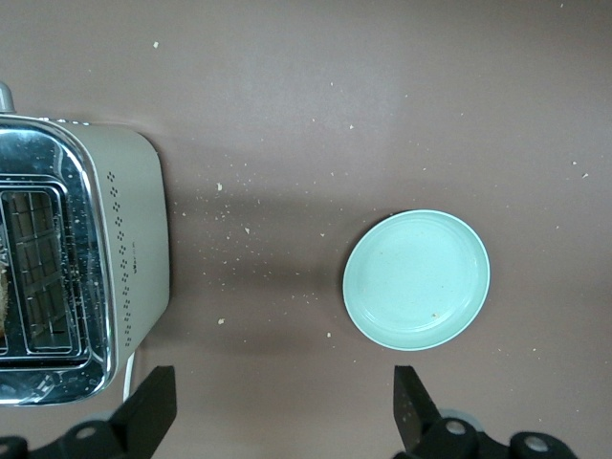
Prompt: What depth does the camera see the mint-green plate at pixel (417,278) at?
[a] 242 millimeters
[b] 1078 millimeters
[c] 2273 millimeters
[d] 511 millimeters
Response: [d]

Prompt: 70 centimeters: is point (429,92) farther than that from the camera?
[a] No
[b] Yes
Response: [a]

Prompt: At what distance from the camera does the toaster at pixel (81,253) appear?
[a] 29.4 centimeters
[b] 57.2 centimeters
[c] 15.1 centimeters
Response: [a]

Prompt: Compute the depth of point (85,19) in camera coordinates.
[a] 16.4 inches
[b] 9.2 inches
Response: [a]

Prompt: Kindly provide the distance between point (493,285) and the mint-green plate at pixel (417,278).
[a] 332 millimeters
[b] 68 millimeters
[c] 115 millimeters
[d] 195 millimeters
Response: [c]

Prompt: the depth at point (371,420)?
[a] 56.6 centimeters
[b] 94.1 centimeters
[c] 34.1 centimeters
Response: [a]

